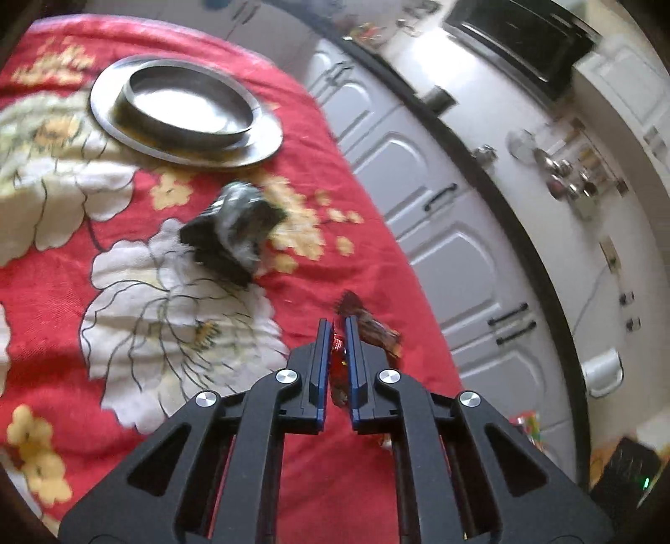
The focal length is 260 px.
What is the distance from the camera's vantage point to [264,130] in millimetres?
222

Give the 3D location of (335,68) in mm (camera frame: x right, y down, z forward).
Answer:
(0, -909, 930)

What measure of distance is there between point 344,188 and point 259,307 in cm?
18.0

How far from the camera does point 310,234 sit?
204mm

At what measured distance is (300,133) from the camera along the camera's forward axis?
0.906 ft

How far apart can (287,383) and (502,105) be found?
4.953 ft

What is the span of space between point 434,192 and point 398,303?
59.2cm

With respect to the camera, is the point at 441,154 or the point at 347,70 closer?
the point at 441,154

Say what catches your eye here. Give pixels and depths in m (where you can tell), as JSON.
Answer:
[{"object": "red wrapper", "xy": [338, 368]}, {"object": "shallow steel bowl", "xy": [188, 105], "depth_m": 0.176}, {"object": "steel plate", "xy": [268, 145], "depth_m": 0.213}]

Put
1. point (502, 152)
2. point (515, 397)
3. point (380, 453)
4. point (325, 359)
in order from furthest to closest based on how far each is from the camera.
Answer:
point (502, 152), point (515, 397), point (380, 453), point (325, 359)

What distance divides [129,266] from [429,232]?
29.91 inches

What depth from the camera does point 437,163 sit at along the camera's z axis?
2.302ft

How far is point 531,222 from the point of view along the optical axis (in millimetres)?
939

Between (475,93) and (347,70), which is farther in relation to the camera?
(475,93)

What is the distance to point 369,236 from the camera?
26.0 centimetres

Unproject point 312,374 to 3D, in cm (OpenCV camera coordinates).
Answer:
(-0.8, 3.8, 8.5)

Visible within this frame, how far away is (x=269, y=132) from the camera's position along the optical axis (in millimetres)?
226

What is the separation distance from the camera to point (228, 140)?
0.565ft
